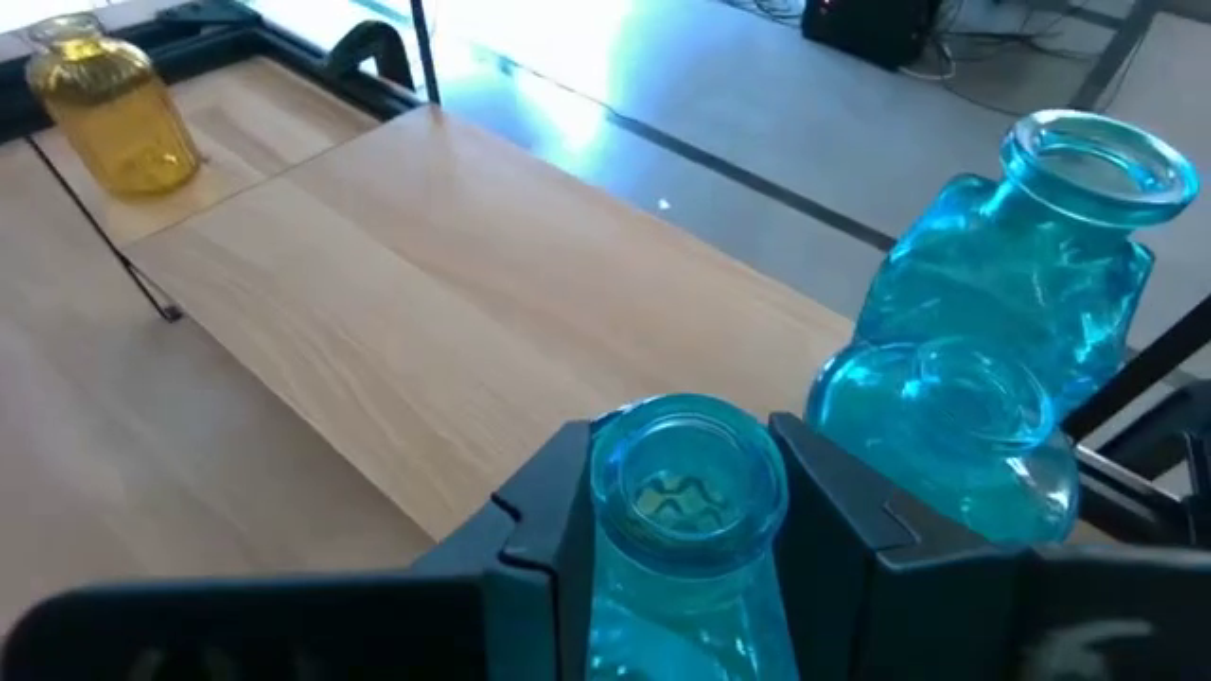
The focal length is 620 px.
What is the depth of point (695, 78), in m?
2.385
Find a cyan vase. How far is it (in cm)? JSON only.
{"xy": [685, 496], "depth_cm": 9.1}
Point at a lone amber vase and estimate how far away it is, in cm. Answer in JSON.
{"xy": [110, 114], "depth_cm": 35.9}
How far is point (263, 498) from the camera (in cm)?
26.8
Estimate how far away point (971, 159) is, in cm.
209.1
